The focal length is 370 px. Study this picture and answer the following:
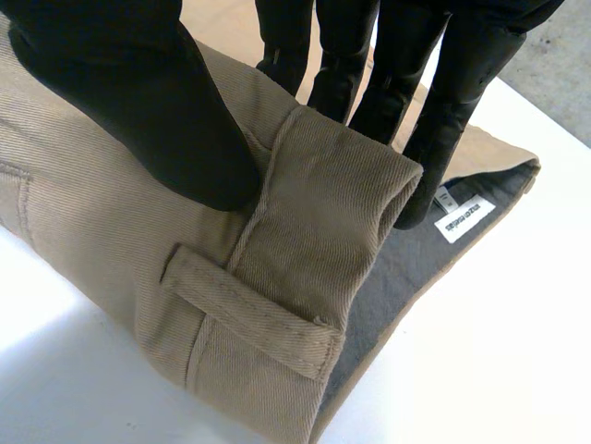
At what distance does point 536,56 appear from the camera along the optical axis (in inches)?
22.74

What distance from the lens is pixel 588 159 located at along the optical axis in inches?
20.38

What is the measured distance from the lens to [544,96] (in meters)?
0.59

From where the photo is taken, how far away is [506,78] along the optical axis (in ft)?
2.01

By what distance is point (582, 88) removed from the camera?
55.8 centimetres

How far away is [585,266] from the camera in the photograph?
0.929 feet

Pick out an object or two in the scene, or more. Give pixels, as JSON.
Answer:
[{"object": "counter", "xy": [489, 351]}, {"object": "waistband", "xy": [323, 204]}, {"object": "small white label", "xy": [464, 219]}]

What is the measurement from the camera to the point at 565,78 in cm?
56.6

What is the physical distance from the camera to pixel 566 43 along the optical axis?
55.0cm
